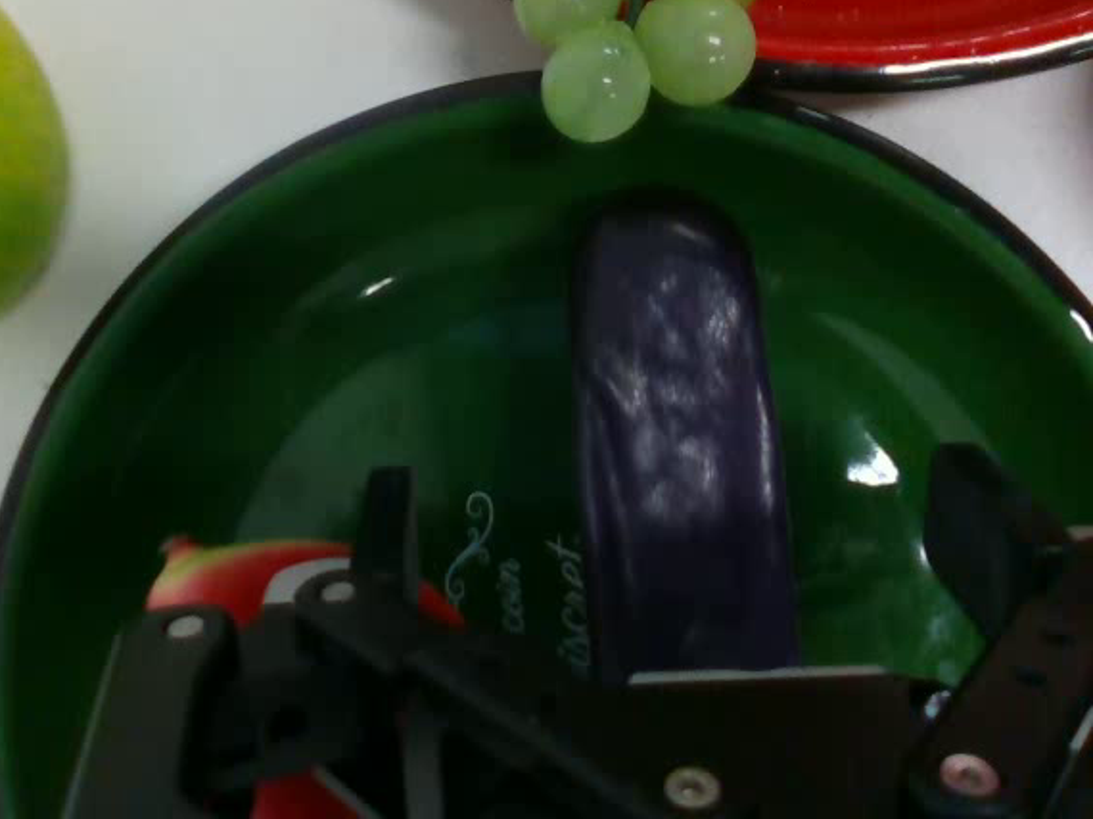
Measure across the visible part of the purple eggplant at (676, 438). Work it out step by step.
Physical size ≈ 3.5 cm
Edges: (577, 446), (776, 432)
Apparent size = sqrt((776 - 577)^2 + (446 - 432)^2) = 199 px
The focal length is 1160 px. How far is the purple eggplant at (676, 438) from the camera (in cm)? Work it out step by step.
Depth = focal length * physical size / apparent size = 1160 * 3.5 / 199 = 20.4 cm
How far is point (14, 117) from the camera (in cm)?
20.1
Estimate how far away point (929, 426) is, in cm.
22.6
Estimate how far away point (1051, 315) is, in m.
0.206
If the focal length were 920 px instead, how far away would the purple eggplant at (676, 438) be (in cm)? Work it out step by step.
Depth = focal length * physical size / apparent size = 920 * 3.5 / 199 = 16.2 cm
